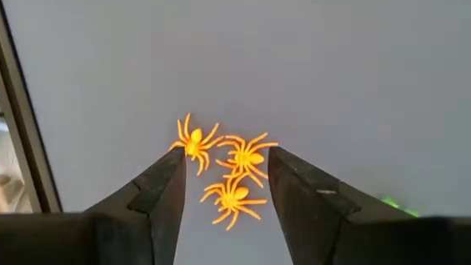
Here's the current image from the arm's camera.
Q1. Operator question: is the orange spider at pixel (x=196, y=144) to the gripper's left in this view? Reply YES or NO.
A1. YES

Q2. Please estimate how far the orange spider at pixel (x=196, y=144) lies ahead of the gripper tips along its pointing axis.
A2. 52 millimetres from the fingertips.

